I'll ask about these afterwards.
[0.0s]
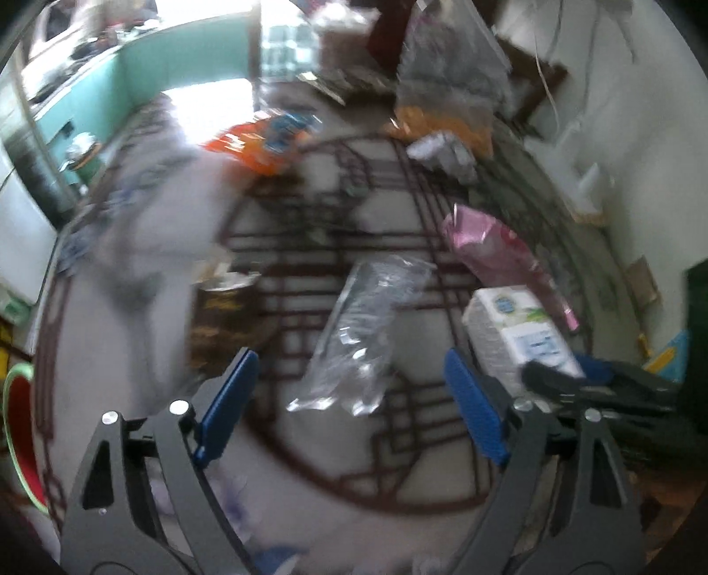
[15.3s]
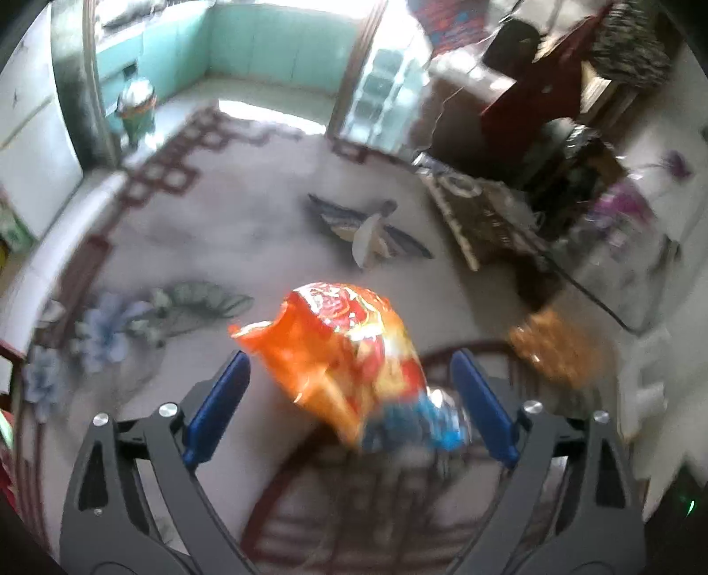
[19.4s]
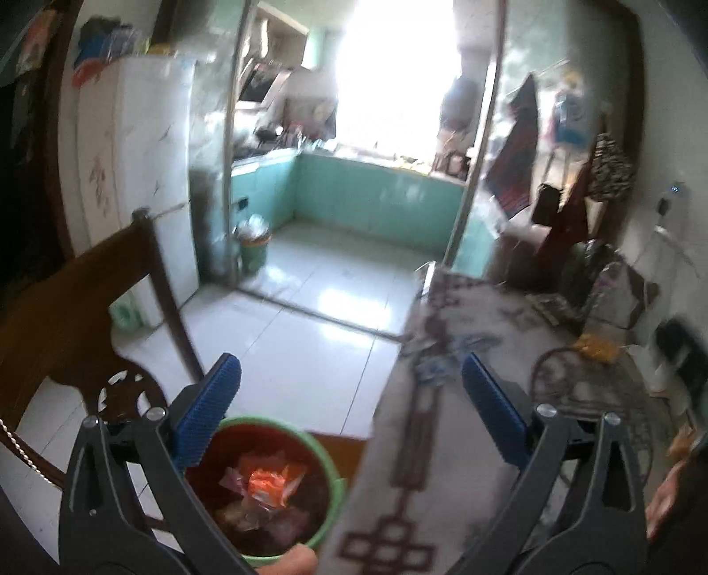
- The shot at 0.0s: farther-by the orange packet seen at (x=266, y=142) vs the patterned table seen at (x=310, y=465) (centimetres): 7.3
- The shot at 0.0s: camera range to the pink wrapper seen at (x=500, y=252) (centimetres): 19.9
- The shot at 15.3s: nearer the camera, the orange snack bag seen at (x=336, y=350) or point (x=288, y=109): orange snack bag seen at (x=336, y=350)
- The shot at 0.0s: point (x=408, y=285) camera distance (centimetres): 22.7
